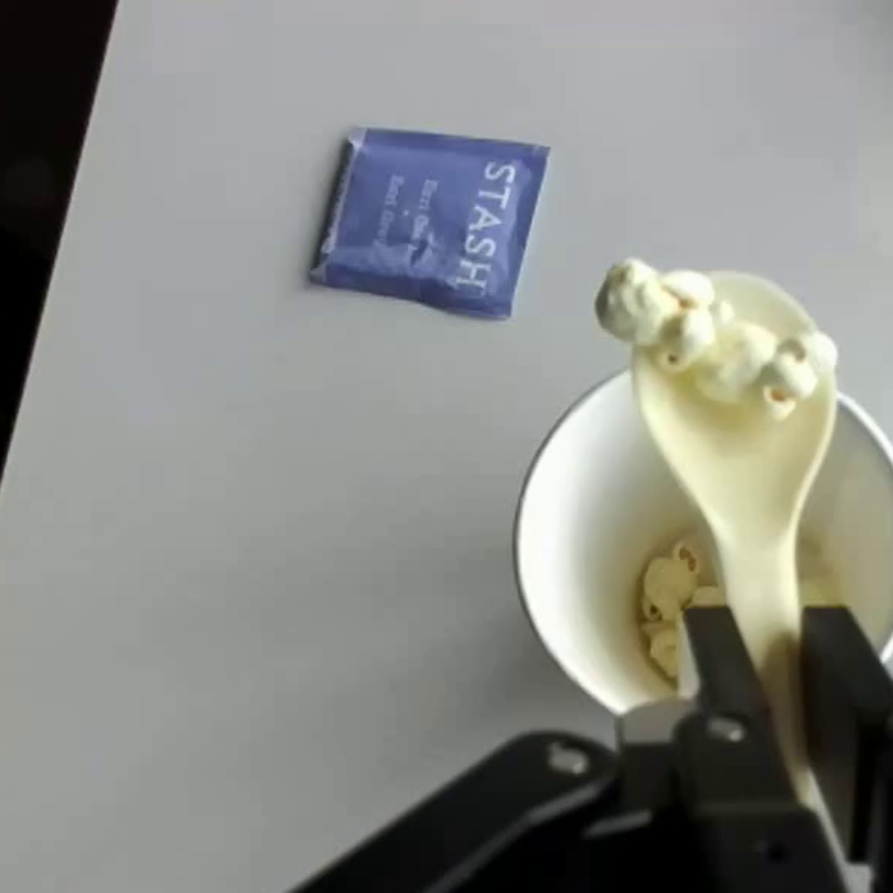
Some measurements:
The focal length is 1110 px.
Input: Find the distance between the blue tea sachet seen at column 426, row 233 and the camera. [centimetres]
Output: I'd say 39.2cm.
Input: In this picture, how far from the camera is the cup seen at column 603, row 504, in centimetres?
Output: 27.1cm, roughly.
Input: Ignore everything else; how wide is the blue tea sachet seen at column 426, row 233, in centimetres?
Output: Somewhere near 7.4cm.
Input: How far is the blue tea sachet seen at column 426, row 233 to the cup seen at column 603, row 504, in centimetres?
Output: Approximately 16.8cm.
